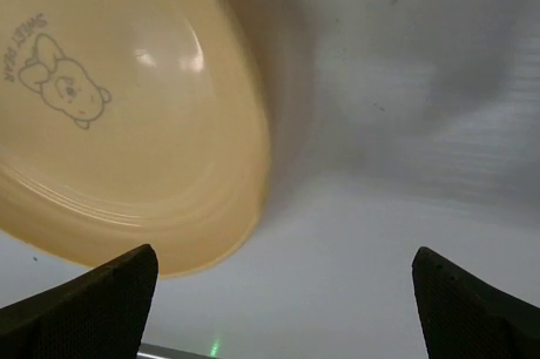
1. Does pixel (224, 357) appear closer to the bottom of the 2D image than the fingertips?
yes
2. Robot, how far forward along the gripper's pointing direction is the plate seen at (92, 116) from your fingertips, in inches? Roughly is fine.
3 inches
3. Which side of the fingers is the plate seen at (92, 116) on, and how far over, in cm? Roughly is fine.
left by 9 centimeters
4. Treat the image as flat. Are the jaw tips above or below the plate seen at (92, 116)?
below
